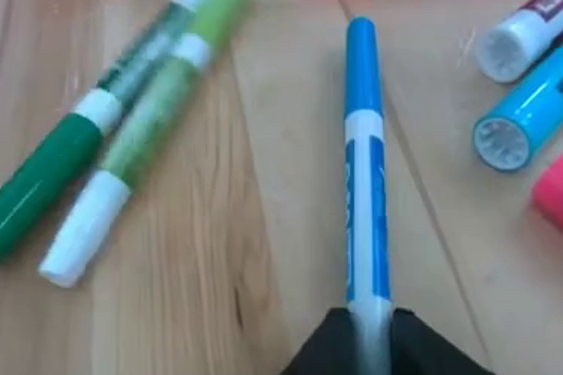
Interpolating halfway from the pink-and-white marker seen at <517, 41> toward the green Expo marker seen at <134, 149>, is the new point to the left or right of where you started? Return JSON. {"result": "left"}
The blue-and-white marker seen at <367, 266> is not as close as the pink-and-white marker seen at <517, 41> to which side edge of the photo, left or right? Return JSON. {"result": "right"}
To make the green Expo marker seen at <134, 149> bump the blue-and-white marker seen at <367, 266> by a sideways shove, should the shove go leftward or rightward, as the camera sees it? Return JSON. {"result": "rightward"}
